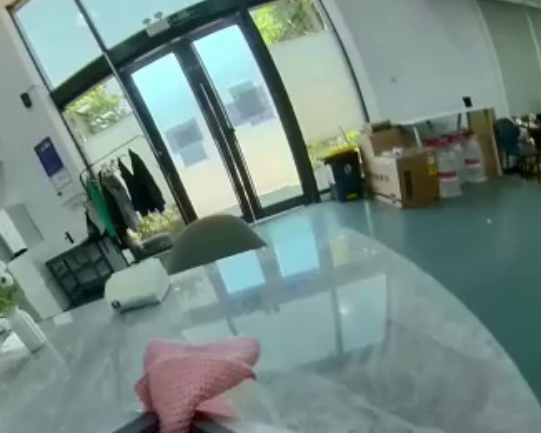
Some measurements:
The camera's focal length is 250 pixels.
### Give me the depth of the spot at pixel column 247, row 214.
Approximately 3.42m

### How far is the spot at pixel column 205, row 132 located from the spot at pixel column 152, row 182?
Approximately 0.95m

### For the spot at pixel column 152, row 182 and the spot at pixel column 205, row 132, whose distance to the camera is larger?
The spot at pixel column 205, row 132

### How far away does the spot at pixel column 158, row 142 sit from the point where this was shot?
Approximately 2.96m

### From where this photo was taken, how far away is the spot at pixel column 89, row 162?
Approximately 2.72m

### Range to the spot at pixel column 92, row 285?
Approximately 2.69m

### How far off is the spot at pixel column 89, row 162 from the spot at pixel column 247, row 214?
Approximately 2.21m

